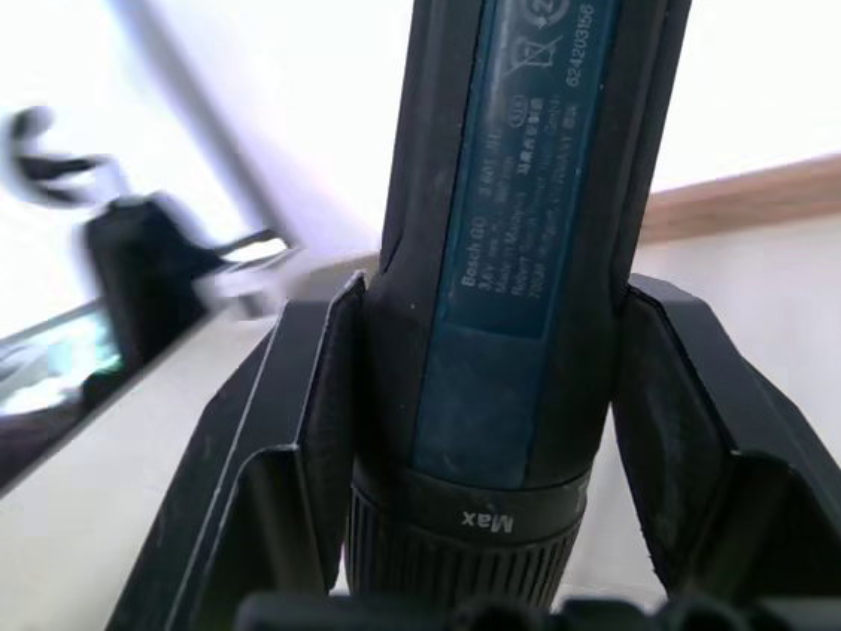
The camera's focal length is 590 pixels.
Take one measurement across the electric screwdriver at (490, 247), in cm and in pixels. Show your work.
Real size ~ 3.2 cm
Opposite edges: (383, 230), (629, 270)
Size in pixels = sqrt((629 - 383)**2 + (270 - 230)**2) = 249 px
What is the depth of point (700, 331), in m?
0.07
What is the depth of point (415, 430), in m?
0.08
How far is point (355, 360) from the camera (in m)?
0.08
